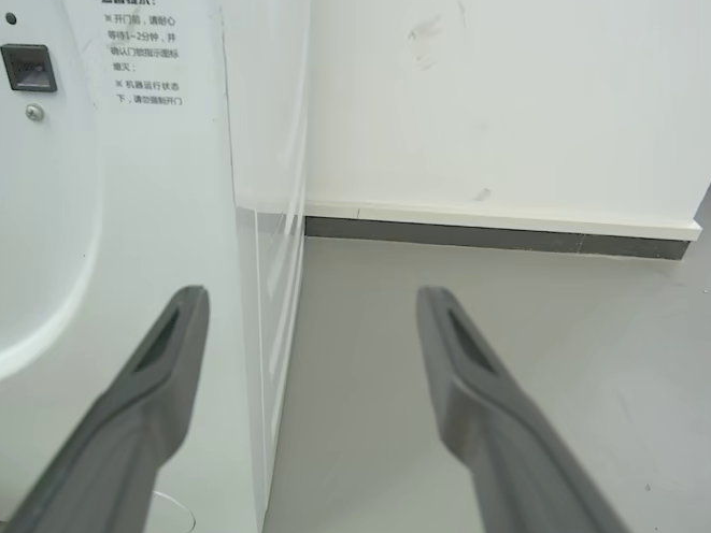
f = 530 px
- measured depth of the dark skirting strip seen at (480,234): 97.3 cm
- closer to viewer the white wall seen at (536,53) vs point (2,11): Point (2,11)
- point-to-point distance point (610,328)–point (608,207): 21.5 cm
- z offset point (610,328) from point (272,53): 49.7 cm
